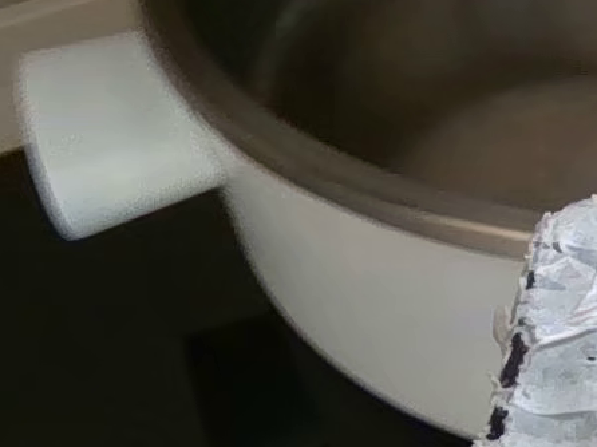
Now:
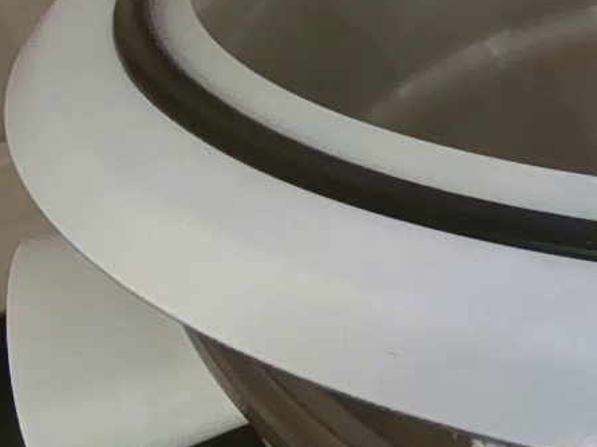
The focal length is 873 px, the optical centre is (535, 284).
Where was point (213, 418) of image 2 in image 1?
[190, 177]
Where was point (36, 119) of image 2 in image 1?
out of view
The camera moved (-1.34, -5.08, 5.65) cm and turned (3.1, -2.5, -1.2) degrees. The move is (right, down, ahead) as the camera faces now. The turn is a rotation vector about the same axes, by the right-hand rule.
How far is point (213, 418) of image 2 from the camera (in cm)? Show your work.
Same point in image 1: (190, 177)
Lens distortion: small
Without the rotation = (190, 177) rotated by (-3.1, 2.5, 1.2) degrees = (237, 219)
Shift in y = 219 - 418 = -199 px
Pixels from centre = 219 - 284 = -65 px
Depth = (focal length * move down - pixels from centre * move ahead) / shift = (873 * (-5.08) - (-65) * 5.65) / (-199) = (-4434.84 - (-367.25)) / (-199) = -4067.59 / (-199) = 20.4 cm
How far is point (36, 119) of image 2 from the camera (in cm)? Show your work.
Same point in image 1: out of view, so can't triangulate
Estimated depth ~ 12.6 cm
